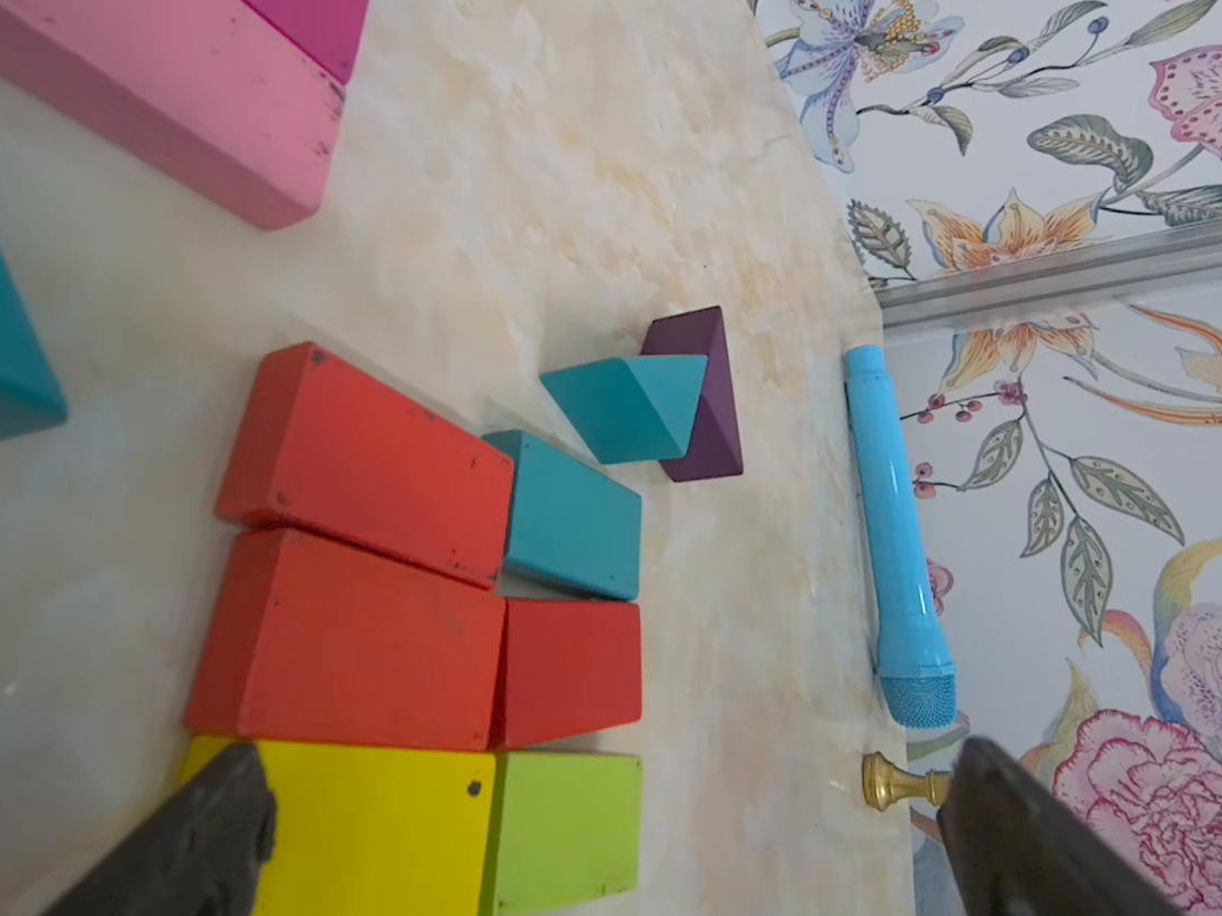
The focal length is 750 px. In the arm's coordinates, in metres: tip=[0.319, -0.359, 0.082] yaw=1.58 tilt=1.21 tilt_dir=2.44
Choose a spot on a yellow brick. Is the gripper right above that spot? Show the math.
Yellow brick: at (376, 854)
Spot straight below the gripper: (314, 751)
Error right in the image ≈ 0.015 m
Error up in the image ≈ -0.016 m
Image right, in the arm's axes = (cos(yaw), sin(yaw)) = (cos(1.58), sin(1.58)) = (-0.009, 1.000)
Image up, in the arm's axes = (-sin(yaw), cos(yaw)) = (-1.000, -0.009)
Move = error right · image right + error up · image up = 0.015 · (-0.009, 1.000) + (-0.016) · (-1.000, -0.009) = (0.016, 0.015) m
Target = tip + move = (0.319, -0.359) + (0.016, 0.015) = (0.335, -0.344) m
Distance to move = √(0.016² + 0.015²) = 0.022 m
Lined up (within 0.02 m)? 0.022 ≥ 0.02, so no
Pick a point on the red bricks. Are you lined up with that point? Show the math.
Red bricks: at (355, 625)
Spot straight below the gripper: (314, 751)
Error right in the image ≈ 0.006 m
Error up in the image ≈ 0.019 m
Image right, in the arm's axes = (cos(yaw), sin(yaw)) = (cos(1.58), sin(1.58)) = (-0.009, 1.000)
Image up, in the arm's axes = (-sin(yaw), cos(yaw)) = (-1.000, -0.009)
Move = error right · image right + error up · image up = 0.006 · (-0.009, 1.000) + 0.019 · (-1.000, -0.009) = (-0.019, 0.006) m
Target = tip + move = (0.319, -0.359) + (-0.019, 0.006) = (0.300, -0.353) m
Distance to move = √((-0.019)² + 0.006²) = 0.01992 m
Lined up (within 0.02 m)? 0.01992 < 0.02, so yes
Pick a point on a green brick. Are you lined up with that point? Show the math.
Green brick: at (563, 833)
Spot straight below the gripper: (314, 751)
Error right in the image ≈ 0.072 m
Error up in the image ≈ -0.025 m
Image right, in the arm's axes = (cos(yaw), sin(yaw)) = (cos(1.58), sin(1.58)) = (-0.009, 1.000)
Image up, in the arm's axes = (-sin(yaw), cos(yaw)) = (-1.000, -0.009)
Move = error right · image right + error up · image up = 0.072 · (-0.009, 1.000) + (-0.025) · (-1.000, -0.009) = (0.024, 0.072) m
Target = tip + move = (0.319, -0.359) + (0.024, 0.072) = (0.343, -0.287) m
Distance to move = √(0.024² + 0.072²) = 0.076 m
Lined up (within 0.02 m)? 0.076 ≥ 0.02, so no
